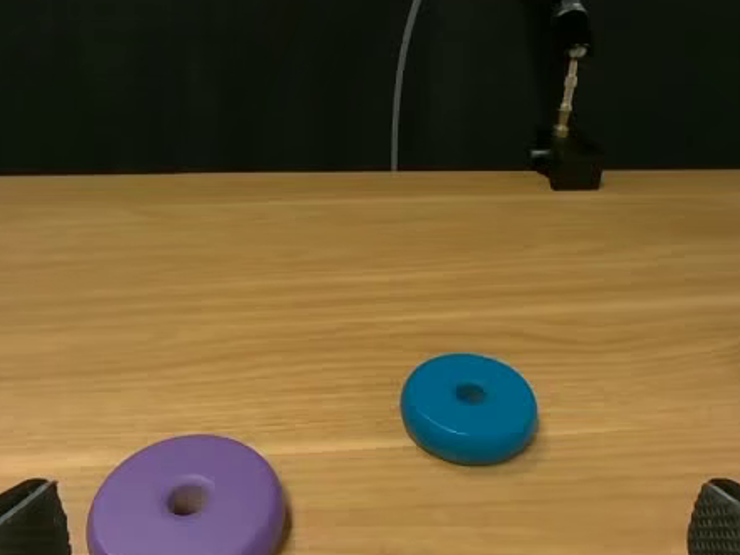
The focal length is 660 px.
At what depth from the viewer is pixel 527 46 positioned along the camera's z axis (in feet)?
2.17

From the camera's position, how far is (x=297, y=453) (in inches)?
12.17

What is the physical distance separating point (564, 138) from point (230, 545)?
19.85 inches

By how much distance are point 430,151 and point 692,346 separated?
0.38 meters

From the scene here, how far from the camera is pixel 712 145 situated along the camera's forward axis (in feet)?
2.43

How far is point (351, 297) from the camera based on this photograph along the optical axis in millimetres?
428

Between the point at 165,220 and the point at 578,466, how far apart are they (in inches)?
14.11

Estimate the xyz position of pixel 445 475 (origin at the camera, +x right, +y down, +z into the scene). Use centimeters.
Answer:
(3.5, 9.1, 30.0)

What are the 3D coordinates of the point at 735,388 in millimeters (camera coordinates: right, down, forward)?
(204, 62, 363)

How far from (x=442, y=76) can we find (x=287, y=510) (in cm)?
50.5

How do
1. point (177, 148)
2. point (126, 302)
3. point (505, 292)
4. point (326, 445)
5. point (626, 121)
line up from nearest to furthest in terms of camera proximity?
point (326, 445)
point (126, 302)
point (505, 292)
point (177, 148)
point (626, 121)

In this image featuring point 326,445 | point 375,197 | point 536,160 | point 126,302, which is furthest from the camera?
point 536,160

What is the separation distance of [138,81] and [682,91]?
56.6 centimetres

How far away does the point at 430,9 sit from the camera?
637mm

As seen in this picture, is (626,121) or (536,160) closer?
(536,160)

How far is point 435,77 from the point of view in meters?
0.67

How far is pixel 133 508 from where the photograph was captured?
253mm

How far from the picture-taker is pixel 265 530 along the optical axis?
9.81 inches

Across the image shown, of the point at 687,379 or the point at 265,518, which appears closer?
the point at 265,518

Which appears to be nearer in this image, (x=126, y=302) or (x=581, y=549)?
(x=581, y=549)

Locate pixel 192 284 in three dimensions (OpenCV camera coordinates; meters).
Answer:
(-0.118, 0.005, 0.435)

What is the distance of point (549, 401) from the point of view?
347 mm

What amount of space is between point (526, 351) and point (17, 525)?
0.34 metres
